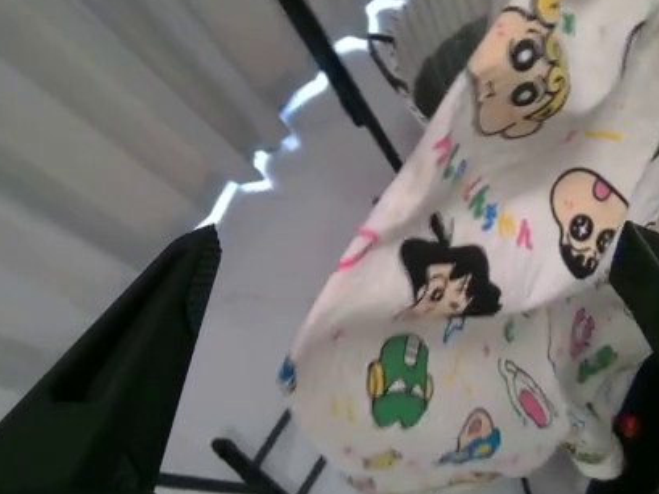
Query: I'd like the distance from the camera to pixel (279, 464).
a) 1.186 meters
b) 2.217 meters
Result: a
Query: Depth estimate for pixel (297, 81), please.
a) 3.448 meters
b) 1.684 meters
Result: b
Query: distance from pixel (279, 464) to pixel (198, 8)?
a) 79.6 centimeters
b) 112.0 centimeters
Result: b
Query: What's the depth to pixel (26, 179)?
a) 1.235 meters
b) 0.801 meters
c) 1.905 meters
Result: a
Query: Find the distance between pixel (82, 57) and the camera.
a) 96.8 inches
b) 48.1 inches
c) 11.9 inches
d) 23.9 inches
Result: b
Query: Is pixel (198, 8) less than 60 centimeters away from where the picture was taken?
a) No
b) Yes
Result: a
